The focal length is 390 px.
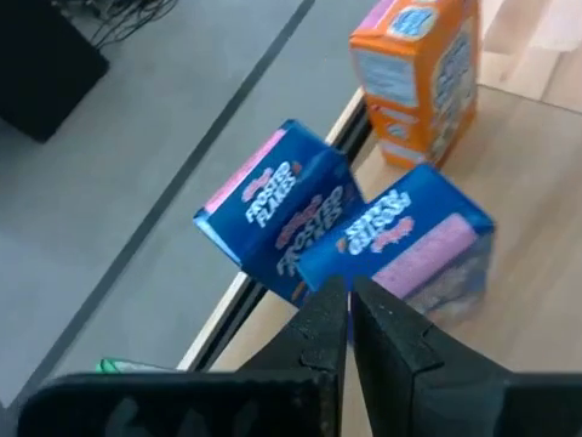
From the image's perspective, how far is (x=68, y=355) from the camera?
4.917 feet

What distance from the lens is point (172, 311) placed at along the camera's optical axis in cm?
141.2

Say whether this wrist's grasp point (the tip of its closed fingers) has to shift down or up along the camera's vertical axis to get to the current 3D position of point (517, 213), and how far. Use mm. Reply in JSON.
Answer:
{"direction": "up", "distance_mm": 24}

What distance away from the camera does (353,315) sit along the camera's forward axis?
9.3cm

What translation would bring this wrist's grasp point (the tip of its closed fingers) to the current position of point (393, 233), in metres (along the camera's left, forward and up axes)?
(-0.023, 0.040, 0.014)

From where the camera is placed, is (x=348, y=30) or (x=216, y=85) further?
(x=216, y=85)

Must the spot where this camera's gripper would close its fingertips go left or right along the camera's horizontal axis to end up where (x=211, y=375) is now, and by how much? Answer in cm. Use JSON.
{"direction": "left", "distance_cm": 2.3}

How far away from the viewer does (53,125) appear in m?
2.17

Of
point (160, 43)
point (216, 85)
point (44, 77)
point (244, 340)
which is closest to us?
point (244, 340)

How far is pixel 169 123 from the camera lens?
6.224 ft

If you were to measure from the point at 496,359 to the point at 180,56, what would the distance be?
2.23m

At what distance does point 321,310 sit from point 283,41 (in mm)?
1978

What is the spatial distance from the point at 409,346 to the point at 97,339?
165.3 cm

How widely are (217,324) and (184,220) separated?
4.285 ft

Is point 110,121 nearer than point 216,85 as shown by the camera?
No

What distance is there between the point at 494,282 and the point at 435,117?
112mm

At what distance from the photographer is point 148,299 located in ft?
4.85

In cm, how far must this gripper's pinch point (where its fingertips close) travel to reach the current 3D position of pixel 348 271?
4.2

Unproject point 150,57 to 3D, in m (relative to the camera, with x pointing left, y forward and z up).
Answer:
(0.770, 2.208, 0.886)

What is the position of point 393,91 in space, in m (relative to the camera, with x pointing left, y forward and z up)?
(-0.060, 0.227, 0.074)

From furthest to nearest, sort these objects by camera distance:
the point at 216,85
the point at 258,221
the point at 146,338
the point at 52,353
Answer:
the point at 216,85, the point at 52,353, the point at 146,338, the point at 258,221

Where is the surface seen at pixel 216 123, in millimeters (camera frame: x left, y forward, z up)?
(331, 1777, 424)

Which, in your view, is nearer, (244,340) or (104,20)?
(244,340)

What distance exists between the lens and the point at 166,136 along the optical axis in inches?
73.04

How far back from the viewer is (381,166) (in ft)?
1.02

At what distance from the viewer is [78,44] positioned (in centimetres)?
211.3

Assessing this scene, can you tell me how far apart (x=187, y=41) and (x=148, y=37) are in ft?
1.07
